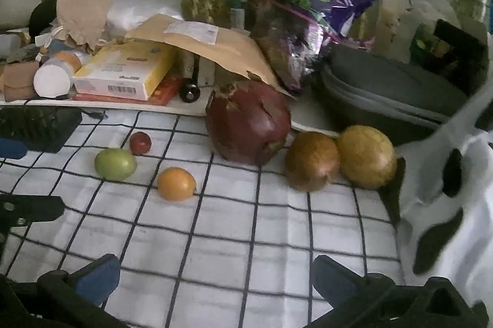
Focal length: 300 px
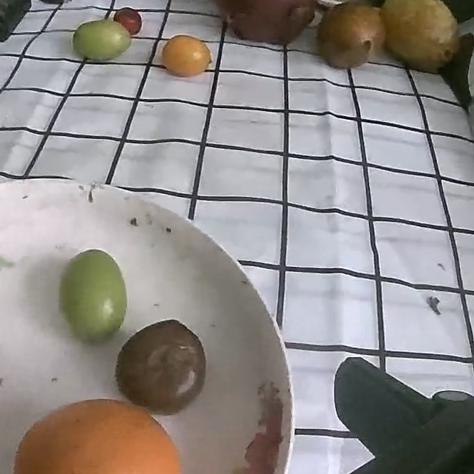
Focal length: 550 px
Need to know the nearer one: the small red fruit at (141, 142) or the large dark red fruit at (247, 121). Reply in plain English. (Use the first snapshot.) The nearer one is the large dark red fruit.
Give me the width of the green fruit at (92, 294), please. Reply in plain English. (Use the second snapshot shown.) Something like 1.0 inches.
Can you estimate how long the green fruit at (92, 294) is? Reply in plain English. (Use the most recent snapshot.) close to 1.5 inches
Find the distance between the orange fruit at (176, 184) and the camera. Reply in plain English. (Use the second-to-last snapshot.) It's 9.1 inches away.
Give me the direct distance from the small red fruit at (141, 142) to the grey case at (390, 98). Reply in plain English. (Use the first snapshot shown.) Looks like 9.6 inches.
